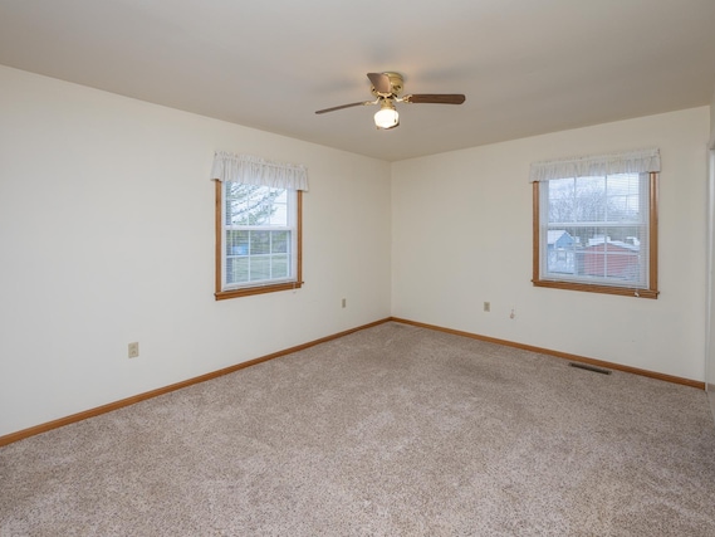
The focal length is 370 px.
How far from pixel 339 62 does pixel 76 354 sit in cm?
275

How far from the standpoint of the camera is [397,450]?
2292 millimetres

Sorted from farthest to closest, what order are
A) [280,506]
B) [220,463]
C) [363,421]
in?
1. [363,421]
2. [220,463]
3. [280,506]

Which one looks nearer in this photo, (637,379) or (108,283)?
(108,283)

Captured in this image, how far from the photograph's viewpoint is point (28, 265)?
2.35 meters

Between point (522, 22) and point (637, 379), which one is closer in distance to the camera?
point (522, 22)

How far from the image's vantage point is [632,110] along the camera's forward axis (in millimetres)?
3325

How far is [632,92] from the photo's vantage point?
291 cm

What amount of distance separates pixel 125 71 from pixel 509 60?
2495 mm

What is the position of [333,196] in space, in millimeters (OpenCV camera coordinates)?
(-310, -903, 4596)

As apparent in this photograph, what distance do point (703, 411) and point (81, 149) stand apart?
16.4ft

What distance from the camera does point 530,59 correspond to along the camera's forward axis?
2332mm

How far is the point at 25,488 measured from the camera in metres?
1.88

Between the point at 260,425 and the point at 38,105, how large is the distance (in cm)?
267

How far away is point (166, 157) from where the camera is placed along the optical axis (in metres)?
3.03

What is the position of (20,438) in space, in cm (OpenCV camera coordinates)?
(-224, 113, 232)

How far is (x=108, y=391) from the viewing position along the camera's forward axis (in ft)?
9.03

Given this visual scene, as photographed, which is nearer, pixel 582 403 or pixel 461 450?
pixel 461 450

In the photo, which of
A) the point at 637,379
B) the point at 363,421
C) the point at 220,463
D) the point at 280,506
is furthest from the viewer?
the point at 637,379

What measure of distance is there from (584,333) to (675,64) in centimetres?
252

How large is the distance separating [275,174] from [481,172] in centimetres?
251

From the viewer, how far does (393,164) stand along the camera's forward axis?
215 inches

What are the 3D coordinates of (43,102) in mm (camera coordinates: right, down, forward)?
(-2142, -1130, 2389)
